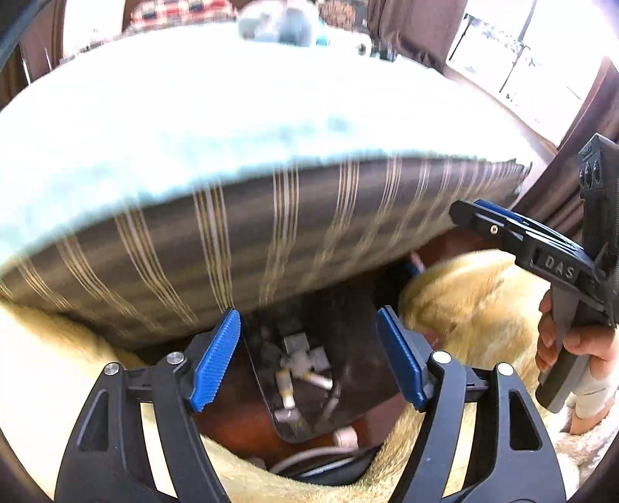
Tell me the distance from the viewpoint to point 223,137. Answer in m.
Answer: Looks like 0.09 m.
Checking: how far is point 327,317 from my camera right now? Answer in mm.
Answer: Somewhere near 521 mm.
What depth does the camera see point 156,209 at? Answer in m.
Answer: Maybe 0.09 m.
